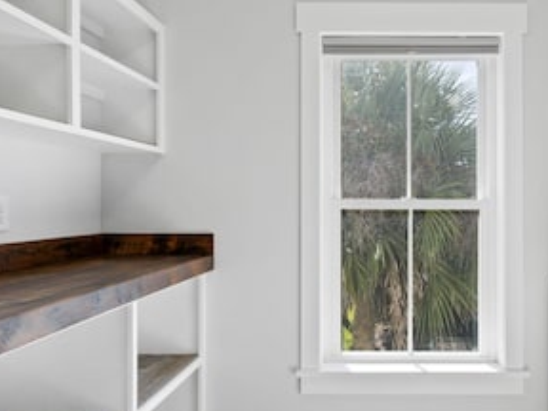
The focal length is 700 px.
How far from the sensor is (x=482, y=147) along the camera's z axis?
3.08 meters

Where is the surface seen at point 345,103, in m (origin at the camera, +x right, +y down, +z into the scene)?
(0.32, -0.46, 3.14)

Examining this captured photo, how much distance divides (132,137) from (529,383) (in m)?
1.99

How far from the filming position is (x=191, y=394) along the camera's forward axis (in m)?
2.99

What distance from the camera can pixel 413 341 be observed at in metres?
3.11

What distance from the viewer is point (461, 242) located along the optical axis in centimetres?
309

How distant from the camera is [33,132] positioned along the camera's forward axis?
7.22 feet

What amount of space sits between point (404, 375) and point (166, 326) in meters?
1.04

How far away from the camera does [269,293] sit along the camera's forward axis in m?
3.05

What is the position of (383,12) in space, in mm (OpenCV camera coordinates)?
(469, -824, 2961)

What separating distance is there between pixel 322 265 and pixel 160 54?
3.75 feet

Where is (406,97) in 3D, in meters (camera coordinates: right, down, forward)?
(0.59, -0.48, 3.10)

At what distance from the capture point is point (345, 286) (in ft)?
10.4

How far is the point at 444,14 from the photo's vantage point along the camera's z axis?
2.94 meters

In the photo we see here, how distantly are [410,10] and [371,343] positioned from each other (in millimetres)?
1474

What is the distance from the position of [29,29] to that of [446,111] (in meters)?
1.84

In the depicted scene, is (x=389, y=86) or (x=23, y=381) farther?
(x=389, y=86)

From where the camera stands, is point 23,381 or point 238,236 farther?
point 238,236

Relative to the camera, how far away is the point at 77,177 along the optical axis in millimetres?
2853

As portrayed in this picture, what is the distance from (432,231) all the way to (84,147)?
153 cm

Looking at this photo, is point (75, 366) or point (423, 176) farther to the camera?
point (423, 176)
